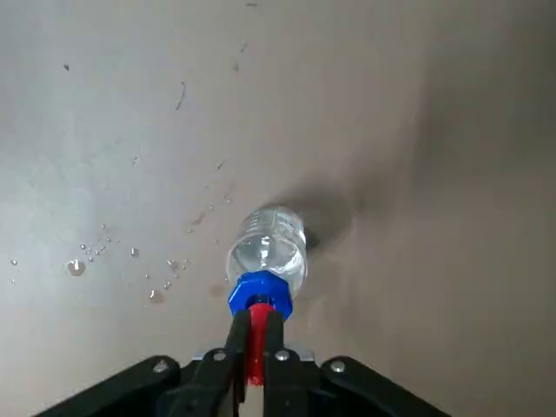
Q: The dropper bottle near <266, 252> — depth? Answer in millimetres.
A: 218
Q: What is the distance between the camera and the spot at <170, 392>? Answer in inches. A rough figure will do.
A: 3
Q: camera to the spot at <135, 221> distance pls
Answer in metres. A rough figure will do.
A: 0.29
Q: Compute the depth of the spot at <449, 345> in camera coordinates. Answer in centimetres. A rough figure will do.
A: 33
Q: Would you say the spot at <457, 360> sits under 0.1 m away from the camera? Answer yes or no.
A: No
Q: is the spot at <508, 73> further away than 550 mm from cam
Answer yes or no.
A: No
